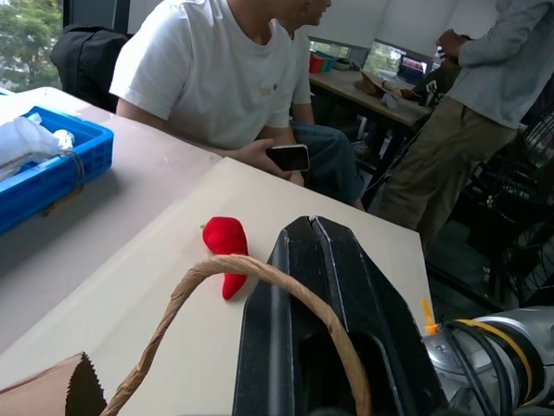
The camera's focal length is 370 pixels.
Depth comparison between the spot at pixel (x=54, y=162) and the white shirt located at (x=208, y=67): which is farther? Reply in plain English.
Comparing the spot at pixel (x=54, y=162) with the white shirt located at (x=208, y=67), the object at greater depth is the white shirt located at (x=208, y=67).
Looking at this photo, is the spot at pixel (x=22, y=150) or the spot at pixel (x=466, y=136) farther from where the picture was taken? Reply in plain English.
Depth comparison of the spot at pixel (x=22, y=150) and the spot at pixel (x=466, y=136): the farther is the spot at pixel (x=466, y=136).
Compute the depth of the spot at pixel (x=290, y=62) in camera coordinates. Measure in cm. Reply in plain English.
Measured from the camera, the spot at pixel (x=290, y=62) is 96 centimetres away.
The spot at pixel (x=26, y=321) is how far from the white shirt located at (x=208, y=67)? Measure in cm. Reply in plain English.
The real-world distance between the white shirt located at (x=208, y=67) and the spot at pixel (x=26, y=321) is approximately 62 centimetres.
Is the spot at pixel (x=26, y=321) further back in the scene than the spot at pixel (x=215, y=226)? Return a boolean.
false
